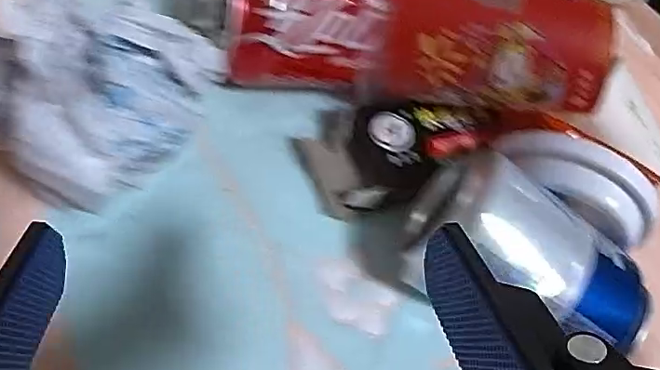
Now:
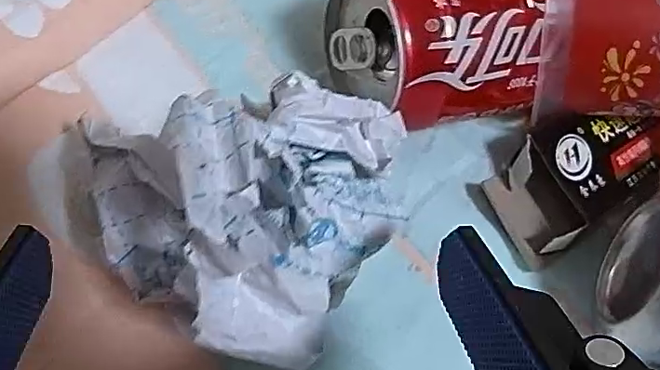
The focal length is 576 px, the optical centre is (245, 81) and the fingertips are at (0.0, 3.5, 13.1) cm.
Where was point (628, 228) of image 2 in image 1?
[428, 187]
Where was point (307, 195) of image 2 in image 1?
[112, 63]
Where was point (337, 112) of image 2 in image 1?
[159, 25]
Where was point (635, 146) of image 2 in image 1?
[460, 137]
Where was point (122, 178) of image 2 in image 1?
[0, 58]
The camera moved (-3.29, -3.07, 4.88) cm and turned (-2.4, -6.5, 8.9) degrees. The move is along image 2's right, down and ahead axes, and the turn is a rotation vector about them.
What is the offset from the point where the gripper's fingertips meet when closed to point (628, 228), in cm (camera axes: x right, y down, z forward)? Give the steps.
Match in image 1: (428, 187)
Lens distortion: too large to triangulate
Depth by eye ≈ 16.7 cm
Right of the camera ≈ 13.7 cm
Down from the camera ≈ 5.3 cm
From the fingertips = (right, down, depth) - fingertips = (13.7, 5.3, 16.7) - (0.0, 3.5, 13.1) = (13.7, 1.8, 3.6) cm
Would the fingertips close on that exact spot? no
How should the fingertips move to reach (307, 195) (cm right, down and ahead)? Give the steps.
Match in image 1: (112, 63)
Lens distortion: small
Corrected for the turn = (112, 63) rotated by (2.4, 6.5, -8.9) degrees = (176, 55)
Disparity in y = 55 - 195 = -140 px
Pixels from centre = 55 - 81 = -26 px
Depth = (focal length × move down - pixels from centre × move ahead) / disparity = (576 × (-3.07) - (-26) × 4.88) / (-140) = (-1768.32 - (-126.88)) / (-140) = -1641.44 / (-140) = 11.7 cm
Right of the camera = (x - centre x) × depth / focal length = (307 - 245) × 11.7 / 576 = 1.3 cm
Down from the camera = (y - centre y) × depth / focal length = (195 - 81) × 11.7 / 576 = 2.3 cm
From the fingertips = (right, down, depth) - fingertips = (1.3, 2.3, 11.7) - (0.0, 3.5, 13.1) = (1.3, -1.2, -1.4) cm
Would the fingertips close on that exact spot? maybe
